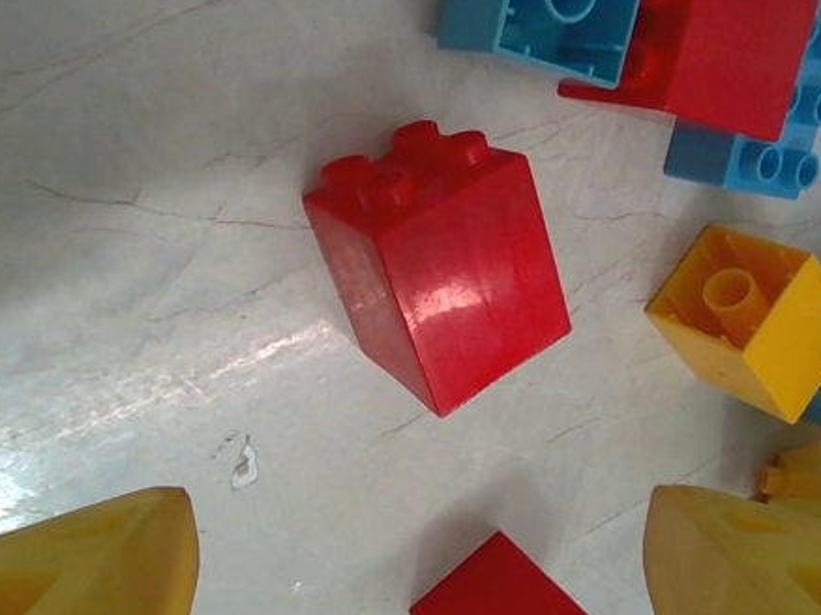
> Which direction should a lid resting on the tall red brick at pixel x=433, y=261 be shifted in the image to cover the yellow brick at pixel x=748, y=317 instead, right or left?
Right.
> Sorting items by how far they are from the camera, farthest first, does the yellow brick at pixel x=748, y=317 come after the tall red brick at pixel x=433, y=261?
No.
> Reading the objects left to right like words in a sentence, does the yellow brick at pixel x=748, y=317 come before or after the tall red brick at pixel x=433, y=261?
After.
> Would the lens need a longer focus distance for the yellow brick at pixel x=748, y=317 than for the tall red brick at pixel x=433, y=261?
Yes.
